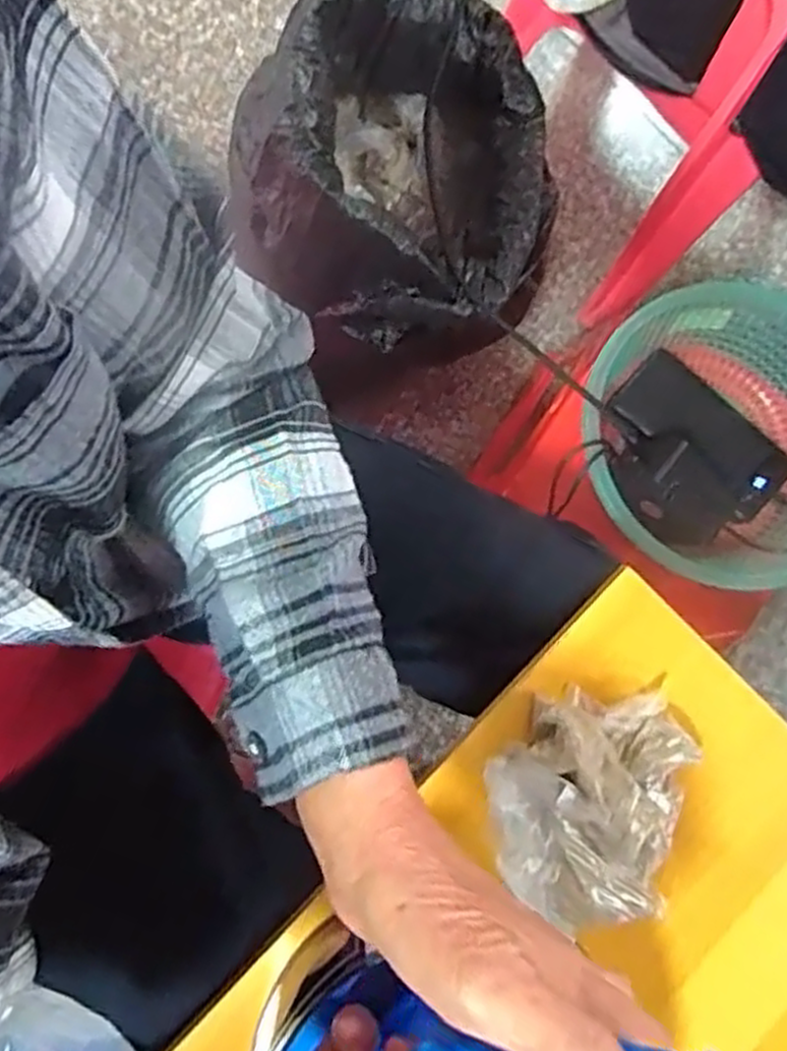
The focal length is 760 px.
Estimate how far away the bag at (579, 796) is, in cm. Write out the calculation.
Edges: (576, 685), (576, 938)
Real size ~ 12.9 cm
Apparent size = 938 - 685 = 253 px
Distance from the camera = focal length * real size / apparent size = 760 * 12.9 / 253 = 38.8 cm
